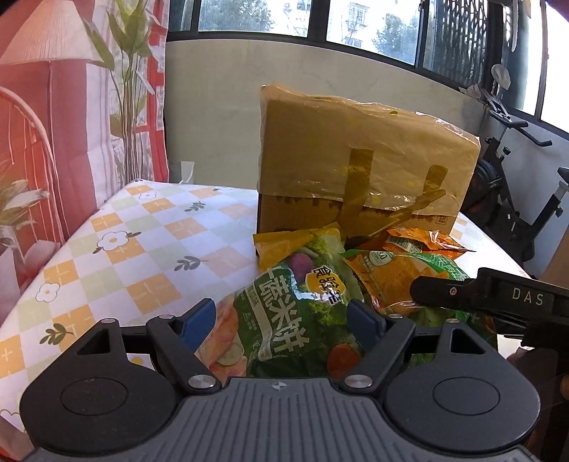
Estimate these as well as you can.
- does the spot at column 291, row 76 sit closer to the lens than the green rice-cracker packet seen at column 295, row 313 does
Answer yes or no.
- no
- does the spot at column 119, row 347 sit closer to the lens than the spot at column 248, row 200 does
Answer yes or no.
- yes
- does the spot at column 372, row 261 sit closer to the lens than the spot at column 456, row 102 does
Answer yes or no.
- yes
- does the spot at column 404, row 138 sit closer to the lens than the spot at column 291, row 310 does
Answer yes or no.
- no
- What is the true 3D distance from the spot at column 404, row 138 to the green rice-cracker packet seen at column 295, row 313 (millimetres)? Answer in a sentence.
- The estimated distance from the green rice-cracker packet seen at column 295, row 313 to the spot at column 404, row 138 is 243 millimeters.
